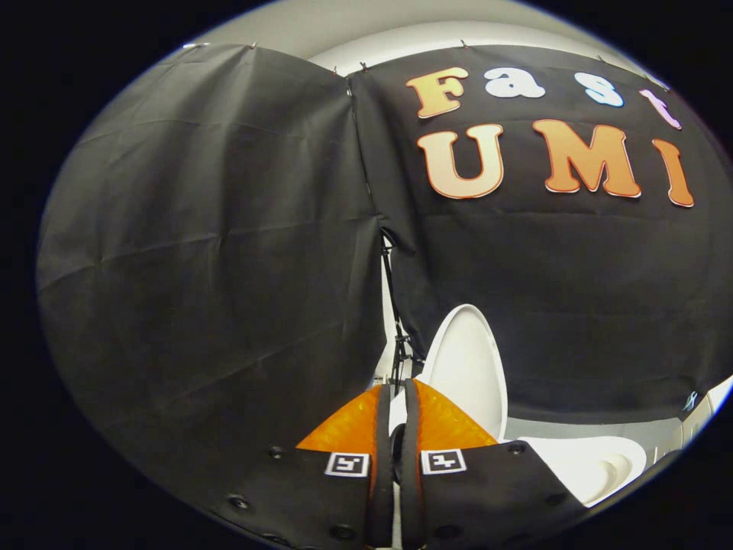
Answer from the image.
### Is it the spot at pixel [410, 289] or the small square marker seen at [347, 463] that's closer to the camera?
the small square marker seen at [347, 463]

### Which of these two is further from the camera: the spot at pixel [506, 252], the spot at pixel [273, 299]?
the spot at pixel [506, 252]

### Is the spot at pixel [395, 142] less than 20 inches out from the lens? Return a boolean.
false

